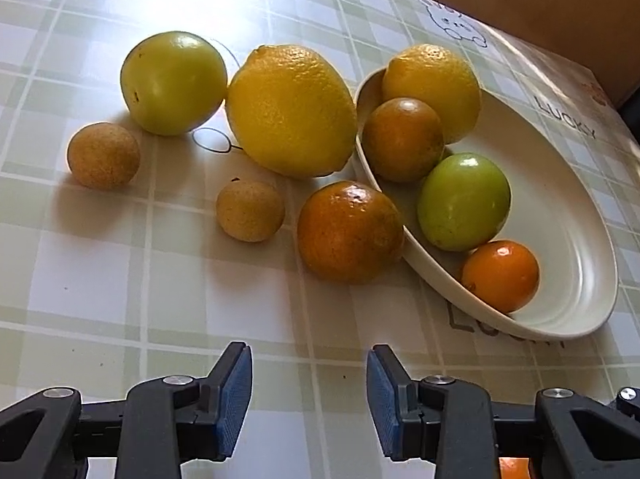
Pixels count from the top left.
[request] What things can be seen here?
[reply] There are yellow lemons, green fruits, orange and brownish-orange fruits, two small tan fruits, a pale dish, a patterned tablecloth and dark gripper fingers.
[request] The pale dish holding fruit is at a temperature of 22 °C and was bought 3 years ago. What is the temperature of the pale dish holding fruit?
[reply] The dish is at 22 °C.
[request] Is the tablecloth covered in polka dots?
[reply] No, it's checked.
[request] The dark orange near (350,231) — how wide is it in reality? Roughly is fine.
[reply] ~43 mm
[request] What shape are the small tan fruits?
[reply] Roughly round
